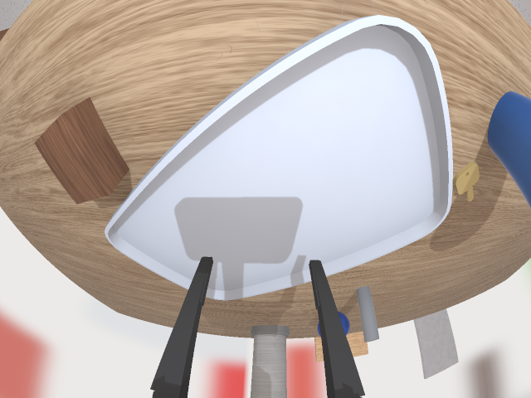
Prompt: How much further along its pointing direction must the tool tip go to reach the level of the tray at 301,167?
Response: 0.014m

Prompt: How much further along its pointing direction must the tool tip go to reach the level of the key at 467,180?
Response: 0.011m

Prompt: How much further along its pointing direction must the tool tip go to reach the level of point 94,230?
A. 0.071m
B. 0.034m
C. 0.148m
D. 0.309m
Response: B. 0.034m

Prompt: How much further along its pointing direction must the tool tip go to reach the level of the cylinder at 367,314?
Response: 0.006m

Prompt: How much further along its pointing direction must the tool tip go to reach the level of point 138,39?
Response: 0.006m

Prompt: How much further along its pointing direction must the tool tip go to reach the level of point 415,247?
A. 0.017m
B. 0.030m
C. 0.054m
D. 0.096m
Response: B. 0.030m

